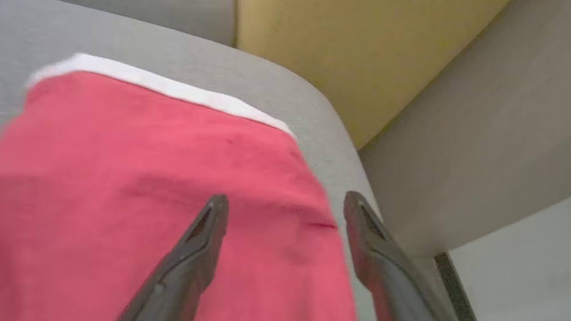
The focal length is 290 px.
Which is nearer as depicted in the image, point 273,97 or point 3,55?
point 3,55

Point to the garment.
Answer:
(139, 178)

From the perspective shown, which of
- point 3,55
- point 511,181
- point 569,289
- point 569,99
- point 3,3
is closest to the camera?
point 3,55

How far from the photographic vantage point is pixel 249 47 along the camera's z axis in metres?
0.437

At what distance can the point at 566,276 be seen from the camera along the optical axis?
0.492 metres

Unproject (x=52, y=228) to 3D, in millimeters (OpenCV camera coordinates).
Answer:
(-99, 29, 118)

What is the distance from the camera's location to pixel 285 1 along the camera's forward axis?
37.1cm

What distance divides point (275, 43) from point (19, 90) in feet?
0.983

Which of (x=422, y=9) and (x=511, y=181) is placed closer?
(x=422, y=9)

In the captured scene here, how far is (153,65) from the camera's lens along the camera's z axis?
0.238 meters

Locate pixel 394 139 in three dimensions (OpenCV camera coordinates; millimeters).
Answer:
(213, -40, 575)

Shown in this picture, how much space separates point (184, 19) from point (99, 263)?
0.357 m

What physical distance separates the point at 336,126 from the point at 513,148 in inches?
10.54

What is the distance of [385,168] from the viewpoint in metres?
0.588

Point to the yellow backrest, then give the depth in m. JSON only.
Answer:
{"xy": [376, 19], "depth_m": 0.372}

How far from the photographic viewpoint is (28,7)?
0.725ft

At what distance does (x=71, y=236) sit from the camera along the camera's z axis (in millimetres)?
119

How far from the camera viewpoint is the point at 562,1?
363 mm

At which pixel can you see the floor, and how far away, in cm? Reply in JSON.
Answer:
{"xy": [553, 272], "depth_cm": 51.1}

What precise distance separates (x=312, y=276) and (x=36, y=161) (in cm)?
15.2
